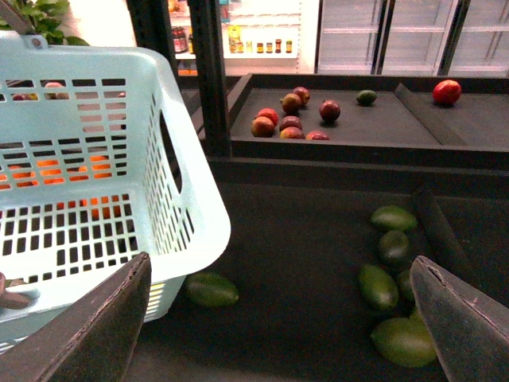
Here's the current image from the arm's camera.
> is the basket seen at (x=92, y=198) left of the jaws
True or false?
true
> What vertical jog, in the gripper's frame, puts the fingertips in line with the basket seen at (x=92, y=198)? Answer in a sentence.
For the arm to point straight at the basket seen at (x=92, y=198), its up/down shift in the tool frame is 154 millimeters down.
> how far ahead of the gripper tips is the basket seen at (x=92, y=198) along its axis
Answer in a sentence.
Ignoring sideways offset, the basket seen at (x=92, y=198) is ahead of the fingertips along the tool axis by 300 millimeters.
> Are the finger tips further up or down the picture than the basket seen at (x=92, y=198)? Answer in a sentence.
The finger tips are further down in the picture.
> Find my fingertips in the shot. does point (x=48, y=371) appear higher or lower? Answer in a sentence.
In the shot, point (x=48, y=371) appears lower than the fingertips.
